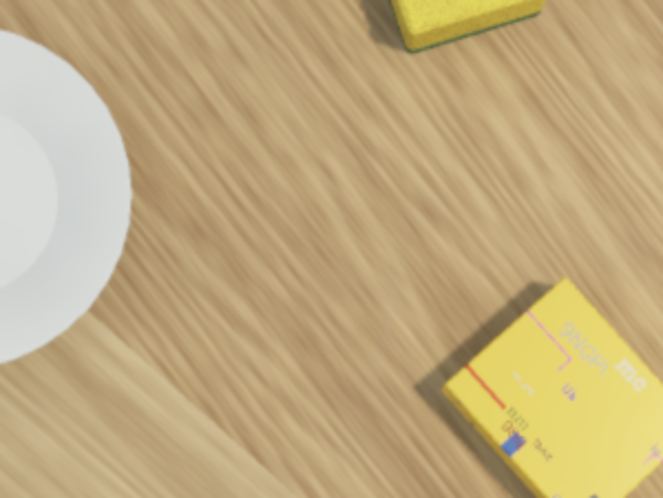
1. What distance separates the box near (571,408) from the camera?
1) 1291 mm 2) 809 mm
2) 809 mm
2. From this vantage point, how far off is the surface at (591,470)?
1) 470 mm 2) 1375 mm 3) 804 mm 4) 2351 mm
3) 804 mm
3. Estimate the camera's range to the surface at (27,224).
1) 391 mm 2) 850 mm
2) 850 mm
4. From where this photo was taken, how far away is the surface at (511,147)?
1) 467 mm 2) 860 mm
2) 860 mm
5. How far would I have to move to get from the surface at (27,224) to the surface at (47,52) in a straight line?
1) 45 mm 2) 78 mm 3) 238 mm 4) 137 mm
2) 78 mm
